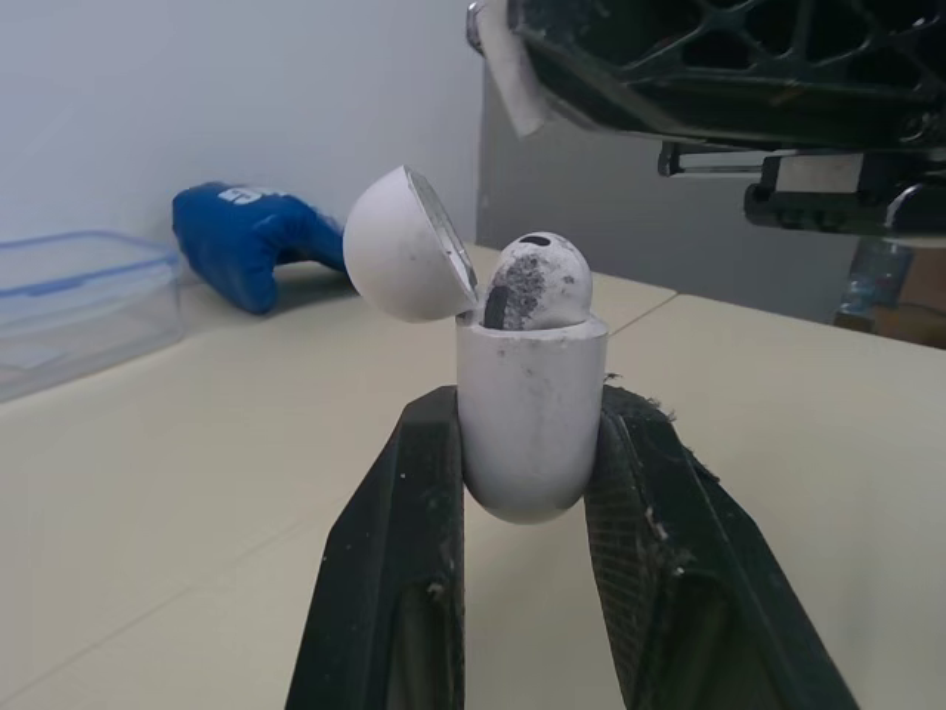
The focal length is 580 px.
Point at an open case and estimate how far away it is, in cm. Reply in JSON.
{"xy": [529, 406], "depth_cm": 7.4}
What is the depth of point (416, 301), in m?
0.075
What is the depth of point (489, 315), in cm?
7.5
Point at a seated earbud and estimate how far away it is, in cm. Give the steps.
Location: (535, 281)
Edge pixels: (489, 281), (591, 281)
Size in the image = 591 − 489 = 102 px
Real size ≈ 1.3 cm
Depth = focal length × real size ÷ size in the image = 580 × 1.3 ÷ 102 = 7.4 cm
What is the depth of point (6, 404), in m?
0.371
